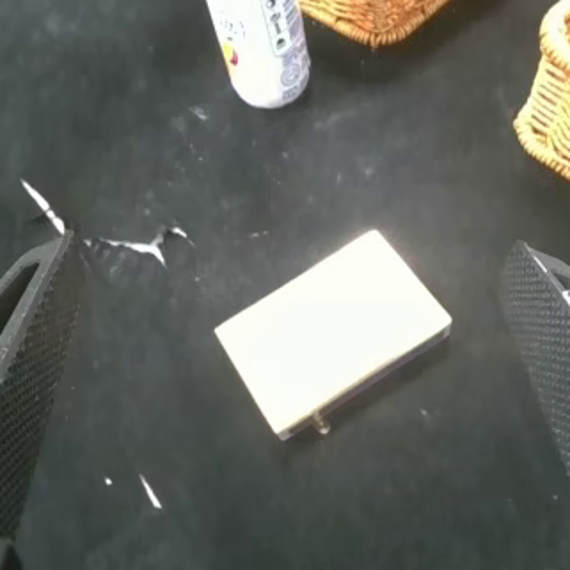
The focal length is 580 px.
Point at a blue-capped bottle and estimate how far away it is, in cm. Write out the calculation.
Pixel: (265, 32)
Opposite edges: (219, 37), (302, 22)
Apparent size = √((302 - 219)² + (37 - 22)²) = 84 px
True size ≈ 4.7 cm
Depth = focal length · true size / apparent size = 580 · 4.7 / 84 = 32.5 cm
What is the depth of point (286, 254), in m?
0.319
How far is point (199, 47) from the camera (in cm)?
40.7
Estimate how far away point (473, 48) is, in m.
0.352
